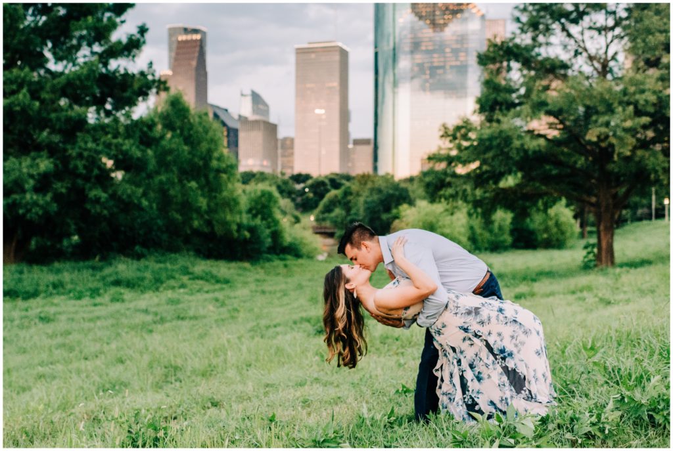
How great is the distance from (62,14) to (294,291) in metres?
14.3

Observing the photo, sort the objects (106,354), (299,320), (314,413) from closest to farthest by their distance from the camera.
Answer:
(314,413)
(106,354)
(299,320)

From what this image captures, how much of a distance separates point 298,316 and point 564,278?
940cm

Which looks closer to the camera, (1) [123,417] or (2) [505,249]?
(1) [123,417]

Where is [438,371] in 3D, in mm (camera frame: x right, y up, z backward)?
(780, -1113, -4090)

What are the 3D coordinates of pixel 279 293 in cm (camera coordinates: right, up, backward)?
(-201, -242, -1900)

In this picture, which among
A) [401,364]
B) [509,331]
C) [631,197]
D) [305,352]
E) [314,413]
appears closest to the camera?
[509,331]

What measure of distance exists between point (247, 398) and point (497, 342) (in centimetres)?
303

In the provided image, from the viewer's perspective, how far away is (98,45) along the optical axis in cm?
2205

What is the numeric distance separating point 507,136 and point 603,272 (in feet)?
17.6

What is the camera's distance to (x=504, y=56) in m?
19.7

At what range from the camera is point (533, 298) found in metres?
12.8

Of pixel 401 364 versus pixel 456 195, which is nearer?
pixel 401 364

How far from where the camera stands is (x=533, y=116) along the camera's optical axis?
1733 cm

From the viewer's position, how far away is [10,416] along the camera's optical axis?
5.57m

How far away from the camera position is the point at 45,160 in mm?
18641

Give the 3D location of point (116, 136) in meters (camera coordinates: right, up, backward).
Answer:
(-8.96, 3.63, -21.78)

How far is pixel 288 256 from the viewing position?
42.8 meters

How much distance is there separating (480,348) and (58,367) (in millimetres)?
7124

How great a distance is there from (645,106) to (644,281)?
619 cm

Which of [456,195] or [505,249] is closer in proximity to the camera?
[456,195]

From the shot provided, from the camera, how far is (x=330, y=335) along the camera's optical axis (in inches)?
159

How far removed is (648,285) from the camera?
11188mm
